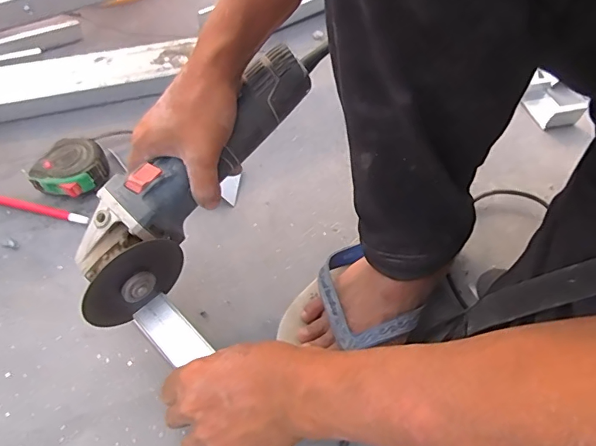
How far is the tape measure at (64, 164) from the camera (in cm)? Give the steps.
Edges: (27, 172), (110, 172)
Real size: about 10.0 cm
Apparent size = 110 - 27 = 83 px
Focal length: about 470 px
Depth = focal length * real size / apparent size = 470 * 10.0 / 83 = 56.6 cm
